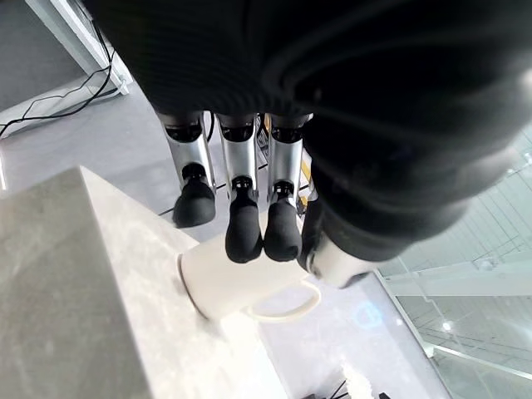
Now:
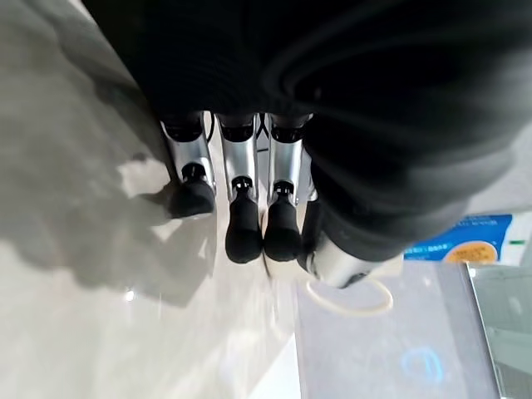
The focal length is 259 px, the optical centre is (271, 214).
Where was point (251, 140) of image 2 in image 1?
on the gripper
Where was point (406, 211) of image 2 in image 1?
on the gripper
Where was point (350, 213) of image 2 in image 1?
on the gripper
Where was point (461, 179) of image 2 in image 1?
on the gripper
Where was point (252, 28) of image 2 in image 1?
on the gripper
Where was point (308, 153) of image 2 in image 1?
on the gripper
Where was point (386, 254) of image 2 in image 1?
on the gripper
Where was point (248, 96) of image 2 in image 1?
on the gripper
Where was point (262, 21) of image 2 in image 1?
on the gripper
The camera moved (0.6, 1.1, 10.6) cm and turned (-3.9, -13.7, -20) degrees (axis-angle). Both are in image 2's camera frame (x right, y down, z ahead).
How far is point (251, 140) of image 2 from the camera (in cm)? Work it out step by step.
Match in image 1: it moves with the camera, so can't triangulate
Depth ~ 13.2 cm
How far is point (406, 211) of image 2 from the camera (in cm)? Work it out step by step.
Match in image 1: it moves with the camera, so can't triangulate
Depth ~ 6.4 cm
